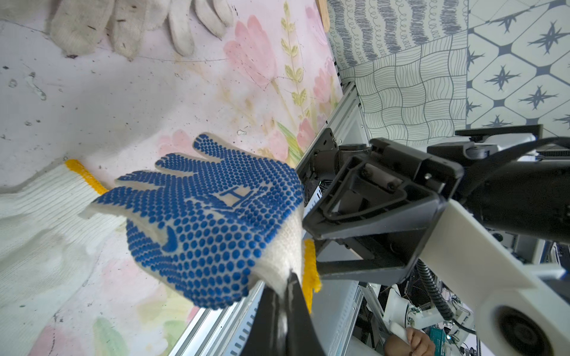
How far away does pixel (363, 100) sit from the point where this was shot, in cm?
~64.4 cm

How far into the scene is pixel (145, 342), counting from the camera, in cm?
~24.3 cm

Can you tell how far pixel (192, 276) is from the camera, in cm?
~9.0 cm

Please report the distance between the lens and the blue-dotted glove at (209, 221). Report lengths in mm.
~97 mm

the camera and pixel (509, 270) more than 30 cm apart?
no

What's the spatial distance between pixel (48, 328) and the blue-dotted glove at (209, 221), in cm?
~23.1 cm

